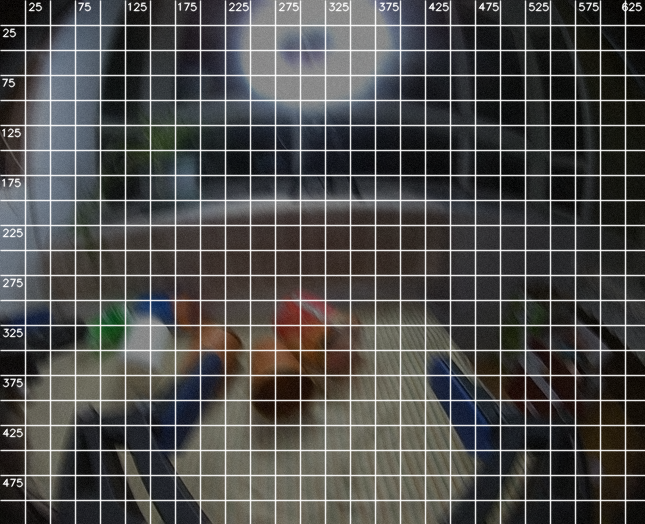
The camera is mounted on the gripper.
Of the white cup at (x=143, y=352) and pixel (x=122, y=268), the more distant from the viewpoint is pixel (x=122, y=268).
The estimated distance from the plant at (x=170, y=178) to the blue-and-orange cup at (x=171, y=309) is 0.268 metres.
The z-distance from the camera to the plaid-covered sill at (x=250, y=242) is 0.382 metres.
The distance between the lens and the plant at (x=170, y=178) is 0.403 metres.
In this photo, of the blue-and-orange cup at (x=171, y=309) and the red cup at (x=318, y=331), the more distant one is the blue-and-orange cup.
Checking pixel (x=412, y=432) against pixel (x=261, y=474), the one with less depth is pixel (x=261, y=474).
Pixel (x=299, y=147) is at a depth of 0.982 metres.
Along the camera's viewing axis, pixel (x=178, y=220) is 0.352 metres out.
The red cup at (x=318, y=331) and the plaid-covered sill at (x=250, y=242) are 0.190 metres apart.
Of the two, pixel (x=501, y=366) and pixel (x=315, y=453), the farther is pixel (x=501, y=366).
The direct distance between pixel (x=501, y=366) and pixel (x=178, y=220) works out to 0.870 metres.
